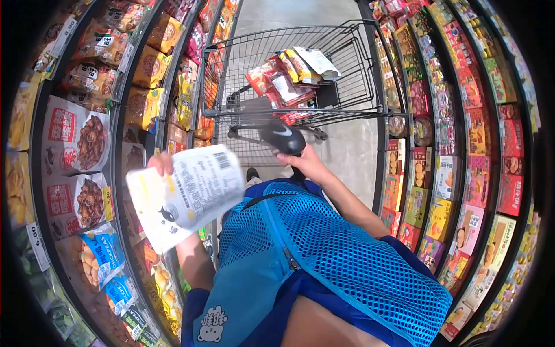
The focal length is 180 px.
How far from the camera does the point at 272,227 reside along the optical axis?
0.268m

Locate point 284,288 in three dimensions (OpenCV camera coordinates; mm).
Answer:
(10, 133, 168)

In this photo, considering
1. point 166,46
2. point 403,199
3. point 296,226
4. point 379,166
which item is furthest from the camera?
point 379,166

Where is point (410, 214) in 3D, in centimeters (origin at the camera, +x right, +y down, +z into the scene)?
(101.1, 33.0, 101.0)

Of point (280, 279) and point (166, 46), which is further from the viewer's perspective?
point (166, 46)

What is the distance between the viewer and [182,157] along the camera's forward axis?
1.032ft

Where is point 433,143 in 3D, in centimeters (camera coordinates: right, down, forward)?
(105.2, -18.3, 81.5)

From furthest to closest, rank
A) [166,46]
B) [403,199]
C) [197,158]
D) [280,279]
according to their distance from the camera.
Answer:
[403,199], [166,46], [197,158], [280,279]

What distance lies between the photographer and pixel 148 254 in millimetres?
475

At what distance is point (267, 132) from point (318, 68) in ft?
1.598

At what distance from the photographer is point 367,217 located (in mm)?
366

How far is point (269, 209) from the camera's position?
12.05 inches

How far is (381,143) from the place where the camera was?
135.9 centimetres

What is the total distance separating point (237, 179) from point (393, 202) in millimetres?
1345

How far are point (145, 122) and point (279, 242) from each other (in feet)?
2.045

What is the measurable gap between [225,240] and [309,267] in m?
0.224

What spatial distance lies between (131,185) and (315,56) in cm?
84.5

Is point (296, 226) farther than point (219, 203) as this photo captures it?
No

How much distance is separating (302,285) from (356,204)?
10.26 inches

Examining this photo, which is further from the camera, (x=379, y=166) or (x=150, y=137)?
(x=379, y=166)

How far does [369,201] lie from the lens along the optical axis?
1345mm

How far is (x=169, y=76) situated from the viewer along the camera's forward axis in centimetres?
55.7

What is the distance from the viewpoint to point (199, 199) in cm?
32.3
